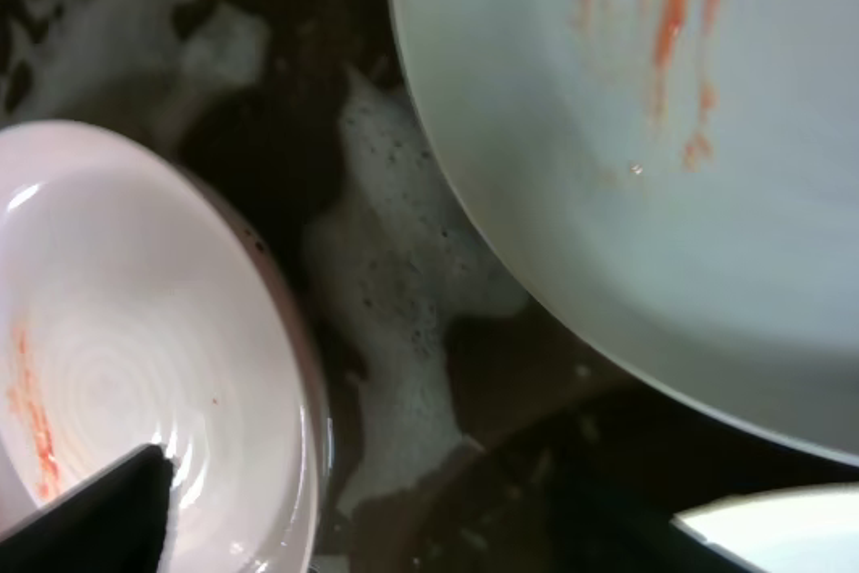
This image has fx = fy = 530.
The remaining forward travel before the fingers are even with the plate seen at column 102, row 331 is 8.7 cm.
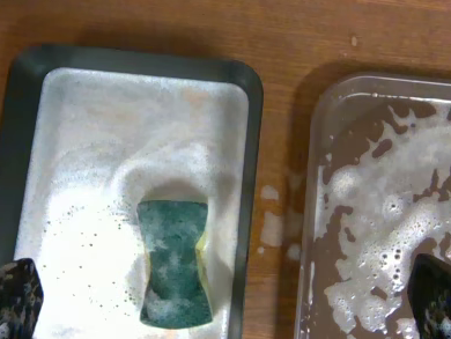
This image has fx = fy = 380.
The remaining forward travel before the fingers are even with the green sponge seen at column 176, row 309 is 11.2 cm.
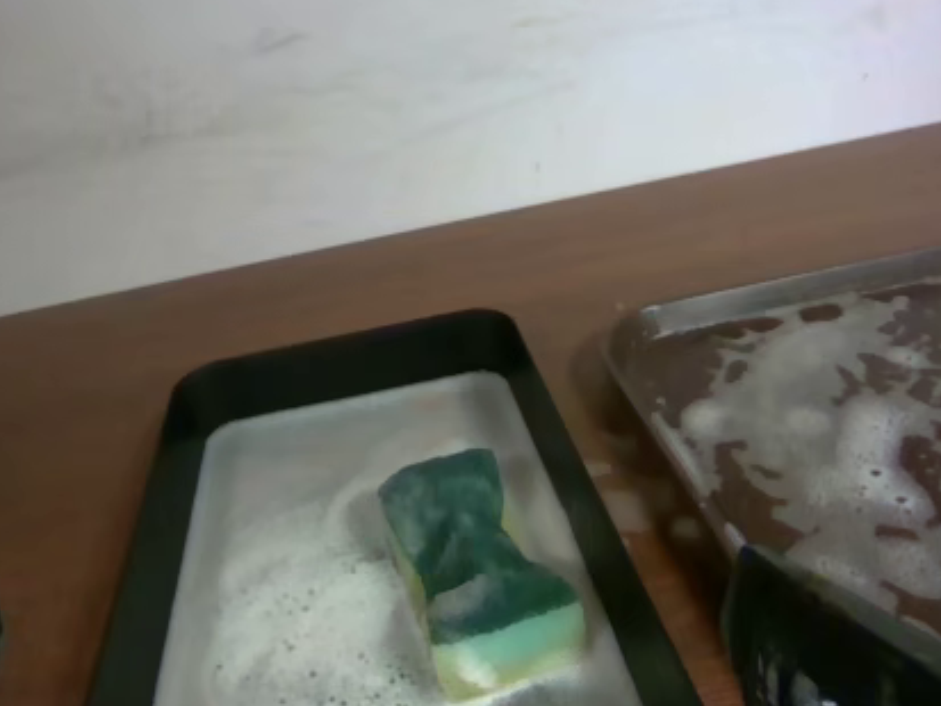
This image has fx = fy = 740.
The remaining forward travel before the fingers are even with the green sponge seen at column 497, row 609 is 11.0 cm.
